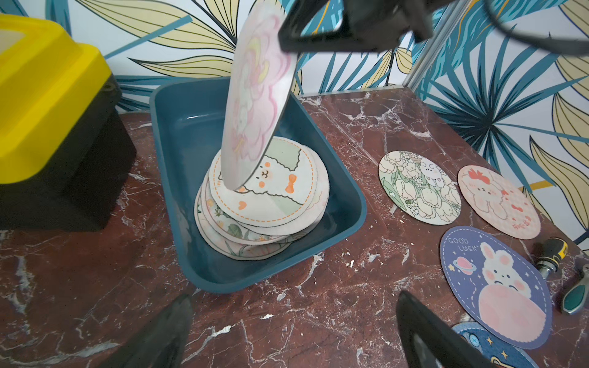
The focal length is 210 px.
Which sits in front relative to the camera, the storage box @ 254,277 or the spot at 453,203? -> The storage box @ 254,277
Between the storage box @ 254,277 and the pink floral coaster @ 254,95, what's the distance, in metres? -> 0.167m
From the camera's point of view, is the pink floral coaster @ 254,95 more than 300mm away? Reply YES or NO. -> NO
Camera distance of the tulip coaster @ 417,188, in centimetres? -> 43.6cm
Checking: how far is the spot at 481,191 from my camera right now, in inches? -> 18.4in
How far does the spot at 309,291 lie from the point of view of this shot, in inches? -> 11.3in
